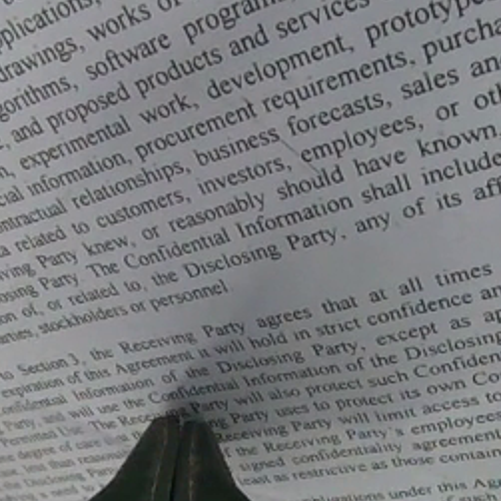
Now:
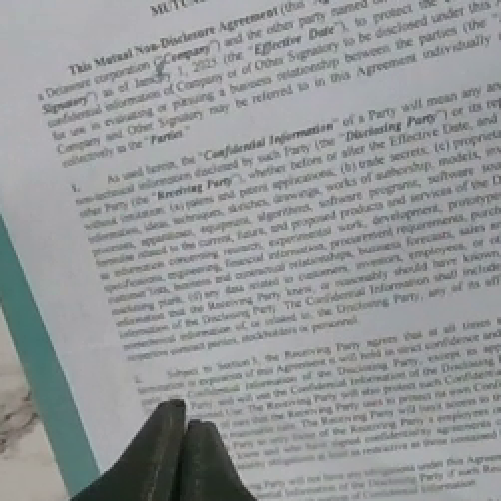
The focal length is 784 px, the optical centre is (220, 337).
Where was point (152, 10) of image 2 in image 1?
out of view
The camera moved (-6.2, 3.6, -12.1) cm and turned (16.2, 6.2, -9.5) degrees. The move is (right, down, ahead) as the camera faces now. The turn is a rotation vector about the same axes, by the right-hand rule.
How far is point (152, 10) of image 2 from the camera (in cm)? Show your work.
In image 1: out of view, so can't triangulate
Depth by eye ≈ 22.4 cm
